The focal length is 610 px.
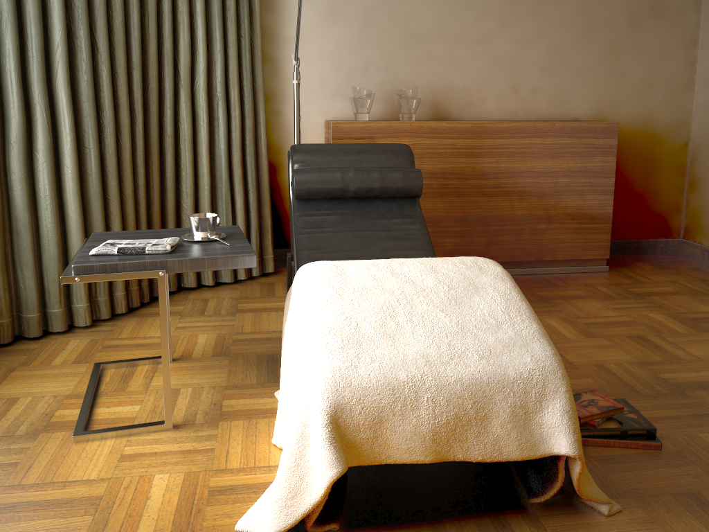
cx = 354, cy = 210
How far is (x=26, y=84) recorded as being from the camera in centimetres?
245

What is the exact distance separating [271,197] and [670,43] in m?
2.76

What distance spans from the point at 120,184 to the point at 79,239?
34cm

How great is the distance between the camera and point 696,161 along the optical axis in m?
4.04

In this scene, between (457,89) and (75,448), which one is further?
(457,89)

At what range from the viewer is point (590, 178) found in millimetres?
3570

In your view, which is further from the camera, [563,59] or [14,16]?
[563,59]

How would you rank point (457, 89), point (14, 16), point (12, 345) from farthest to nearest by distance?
point (457, 89) > point (12, 345) > point (14, 16)

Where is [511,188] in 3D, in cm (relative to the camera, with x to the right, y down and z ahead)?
(90, -13, 351)

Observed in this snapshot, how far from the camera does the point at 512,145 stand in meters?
3.47

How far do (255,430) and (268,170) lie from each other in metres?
1.91

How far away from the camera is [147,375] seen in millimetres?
2220

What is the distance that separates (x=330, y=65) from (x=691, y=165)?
2500 millimetres

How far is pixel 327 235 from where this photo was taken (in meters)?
2.51

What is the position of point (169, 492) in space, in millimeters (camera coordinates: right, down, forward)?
(-463, 706, 1536)

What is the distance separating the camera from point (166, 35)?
2.97 m

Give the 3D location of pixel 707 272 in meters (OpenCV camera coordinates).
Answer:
(2.12, 0.37, 3.68)

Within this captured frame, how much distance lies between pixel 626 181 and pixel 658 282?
87 centimetres

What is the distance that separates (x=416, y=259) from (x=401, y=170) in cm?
89

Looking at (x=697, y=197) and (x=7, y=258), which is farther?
(x=697, y=197)

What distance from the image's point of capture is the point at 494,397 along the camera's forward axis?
1.37m

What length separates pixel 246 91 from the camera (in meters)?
3.35

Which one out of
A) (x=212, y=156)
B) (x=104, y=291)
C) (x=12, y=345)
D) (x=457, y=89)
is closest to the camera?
(x=12, y=345)
